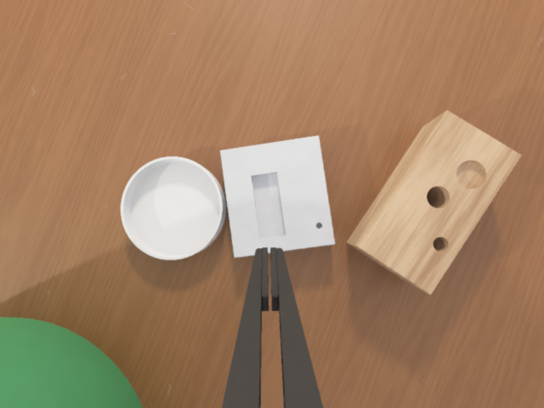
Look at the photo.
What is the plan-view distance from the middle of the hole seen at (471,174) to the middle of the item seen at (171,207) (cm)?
Approximately 18.9 centimeters

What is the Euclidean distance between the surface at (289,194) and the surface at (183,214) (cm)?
Approximately 7.9 centimeters

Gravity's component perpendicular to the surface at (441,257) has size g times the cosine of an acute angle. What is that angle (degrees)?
Approximately 0 degrees

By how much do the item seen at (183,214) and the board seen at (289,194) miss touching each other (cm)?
Approximately 0.4 centimeters

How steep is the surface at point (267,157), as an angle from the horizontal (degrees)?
Approximately 0 degrees

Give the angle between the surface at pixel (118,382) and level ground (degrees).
Approximately 74 degrees

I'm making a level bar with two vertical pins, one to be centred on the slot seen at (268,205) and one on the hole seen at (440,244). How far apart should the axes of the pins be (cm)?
Approximately 10.5 centimeters

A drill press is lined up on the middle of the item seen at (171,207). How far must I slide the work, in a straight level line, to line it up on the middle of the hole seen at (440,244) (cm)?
Approximately 17.1 centimeters

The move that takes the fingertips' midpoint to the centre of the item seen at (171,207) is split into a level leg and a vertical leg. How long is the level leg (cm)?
Approximately 7.6 centimeters

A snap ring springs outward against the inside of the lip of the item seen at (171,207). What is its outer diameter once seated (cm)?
Approximately 6.8 centimeters

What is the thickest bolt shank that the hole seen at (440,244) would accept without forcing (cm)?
Approximately 0.9 centimeters

